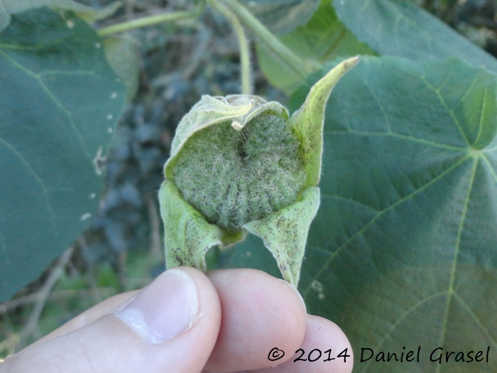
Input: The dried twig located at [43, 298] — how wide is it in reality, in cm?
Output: 0.4 cm
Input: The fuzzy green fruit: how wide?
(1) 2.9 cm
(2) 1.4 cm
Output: (1) 2.9 cm
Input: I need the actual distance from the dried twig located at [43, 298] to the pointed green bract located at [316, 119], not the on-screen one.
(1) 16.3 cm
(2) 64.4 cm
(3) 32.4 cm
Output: (1) 16.3 cm
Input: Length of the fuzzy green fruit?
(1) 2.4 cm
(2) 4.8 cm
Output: (2) 4.8 cm
